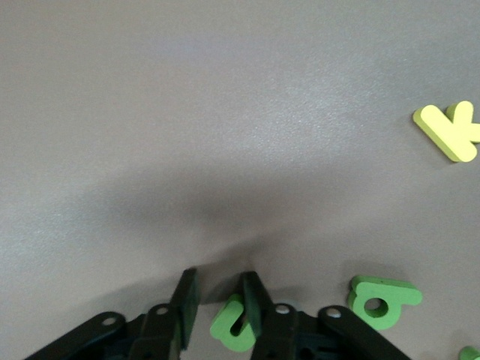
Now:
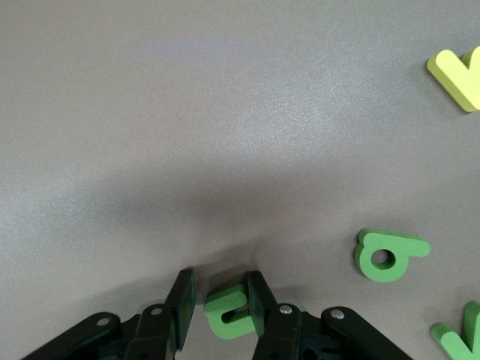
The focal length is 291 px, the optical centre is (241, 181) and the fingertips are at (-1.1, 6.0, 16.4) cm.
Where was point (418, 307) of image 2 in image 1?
[413, 352]
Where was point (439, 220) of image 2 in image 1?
[430, 267]
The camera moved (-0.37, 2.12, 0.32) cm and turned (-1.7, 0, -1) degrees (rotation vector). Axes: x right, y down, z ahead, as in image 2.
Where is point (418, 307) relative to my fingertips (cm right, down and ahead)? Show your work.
Match in image 1: (413, 352)
Lens distortion: small
Corrected for the turn = (413, 352) rotated by (1.7, 0, 1) degrees = (407, 343)
Shift in y = 343 − 307 = 36 px
Pixels from centre = 343 − 181 = 162 px
Depth = (focal length × move down − pixels from centre × move ahead) / shift = (291 × 2.12 − 162 × 0.32) / 36 = (616.92 − 51.84) / 36 = 565.08 / 36 = 15.7 cm
Right of the camera ≈ 9.7 cm
Down from the camera ≈ 6.9 cm
Offset = (right, down, depth) − fingertips = (9.7, 6.9, 15.7) − (-1.1, 6.0, 16.4) = (10.8, 0.9, -0.7) cm
Would the fingertips close on that exact spot? no
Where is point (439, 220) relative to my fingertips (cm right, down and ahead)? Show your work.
Match in image 1: (430, 267)
Lens distortion: small
Corrected for the turn = (430, 267) rotated by (1.7, 0, 1) degrees = (427, 261)
Shift in y = 261 − 220 = 41 px
Pixels from centre = 261 − 181 = 80 px
Depth = (focal length × move down − pixels from centre × move ahead) / shift = (291 × 2.12 − 80 × 0.32) / 41 = (616.92 − 25.6) / 41 = 591.32 / 41 = 14.4 cm
Right of the camera = (x − centre x) × depth / focal length = (439 − 241) × 14.4 / 291 = 9.8 cm
Down from the camera = (y − centre y) × depth / focal length = (220 − 181) × 14.4 / 291 = 1.9 cm
Offset = (right, down, depth) − fingertips = (9.8, 1.9, 14.4) − (-1.1, 6.0, 16.4) = (10.9, -4.1, -2.0) cm
Would the fingertips close on that exact spot? no
